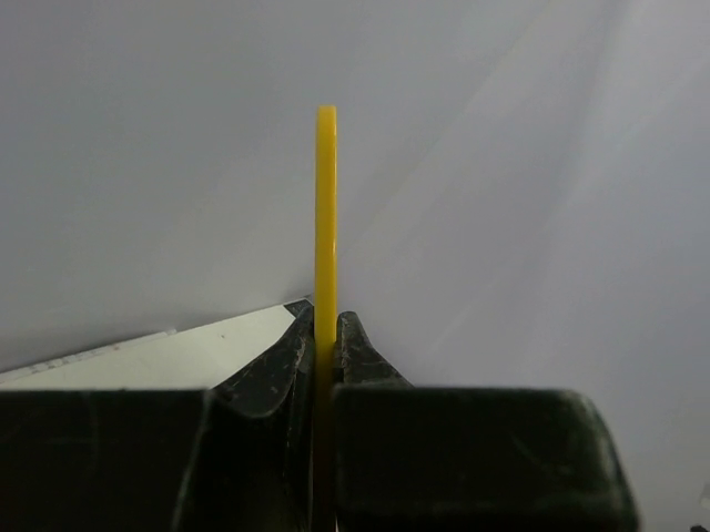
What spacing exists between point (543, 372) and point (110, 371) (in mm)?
693

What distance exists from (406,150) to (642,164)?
39.9 cm

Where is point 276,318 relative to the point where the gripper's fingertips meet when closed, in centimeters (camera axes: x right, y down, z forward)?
(-10.0, 5.6, 50.7)

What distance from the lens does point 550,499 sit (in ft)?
0.096

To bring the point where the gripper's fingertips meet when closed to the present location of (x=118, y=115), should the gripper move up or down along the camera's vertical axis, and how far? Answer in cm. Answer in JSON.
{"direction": "up", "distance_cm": 9.5}

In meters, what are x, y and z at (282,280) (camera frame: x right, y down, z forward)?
(-0.095, 0.016, 0.642)

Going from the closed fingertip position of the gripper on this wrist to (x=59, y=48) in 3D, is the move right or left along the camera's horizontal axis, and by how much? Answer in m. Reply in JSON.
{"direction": "left", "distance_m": 0.112}

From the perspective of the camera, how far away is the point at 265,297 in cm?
63.0

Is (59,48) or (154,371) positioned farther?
(154,371)

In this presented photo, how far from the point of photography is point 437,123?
73.2 cm

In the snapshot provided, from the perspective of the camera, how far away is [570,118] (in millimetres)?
742

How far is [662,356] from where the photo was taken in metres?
0.724

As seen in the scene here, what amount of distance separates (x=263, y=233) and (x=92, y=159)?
25.0cm

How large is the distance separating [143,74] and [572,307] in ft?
2.467

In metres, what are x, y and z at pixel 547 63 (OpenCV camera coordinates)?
(0.347, -0.358, 0.746)

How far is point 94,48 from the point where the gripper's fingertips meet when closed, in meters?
0.158

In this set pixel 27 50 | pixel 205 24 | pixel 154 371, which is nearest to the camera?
pixel 27 50

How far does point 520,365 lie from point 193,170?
26.81 inches

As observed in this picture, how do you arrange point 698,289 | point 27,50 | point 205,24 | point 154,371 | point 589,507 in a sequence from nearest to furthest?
1. point 589,507
2. point 27,50
3. point 205,24
4. point 154,371
5. point 698,289

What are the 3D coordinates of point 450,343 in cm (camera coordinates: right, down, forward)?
(19.3, 13.5, 80.6)

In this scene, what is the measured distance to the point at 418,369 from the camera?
2.694ft

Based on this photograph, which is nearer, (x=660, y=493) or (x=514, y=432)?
(x=514, y=432)

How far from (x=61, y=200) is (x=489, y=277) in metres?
0.695

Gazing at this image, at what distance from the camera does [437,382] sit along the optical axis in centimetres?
81.3

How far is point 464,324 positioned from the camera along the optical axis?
0.800m

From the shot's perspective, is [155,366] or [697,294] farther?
[697,294]

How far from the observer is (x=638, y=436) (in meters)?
0.738
